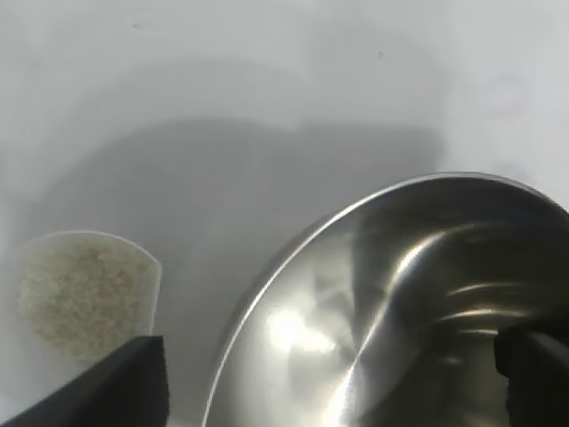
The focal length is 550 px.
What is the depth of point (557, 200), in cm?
39.7
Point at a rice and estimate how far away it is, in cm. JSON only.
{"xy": [78, 294], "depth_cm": 28.0}
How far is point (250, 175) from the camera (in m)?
0.32
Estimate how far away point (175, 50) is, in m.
0.30
